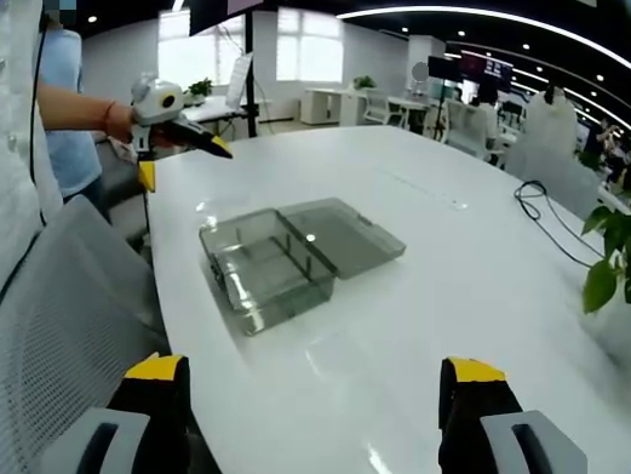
The spot at pixel x=346, y=130 or the spot at pixel x=124, y=315: which one is nearer the camera? Answer in JSON.
Answer:
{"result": "spot at pixel x=124, y=315"}
Depth of the spot at pixel x=460, y=257 minus depth of the spot at pixel x=393, y=330 (inches)? A rough figure will do. Answer in JSON.
Answer:
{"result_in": 4}
How far back from the lens is the spot at pixel x=480, y=74 (inches)? A rough figure will do. Answer in JSON.
Answer:
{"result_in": 72}
What is the depth value of the spot at pixel x=470, y=73 (inches)? A rough figure will do. Answer in JSON.
Answer:
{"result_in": 74}
For this image, determine the depth of the spot at pixel x=399, y=46. (in inches) A rough figure will do. Answer in JSON.
Answer:
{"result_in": 193}
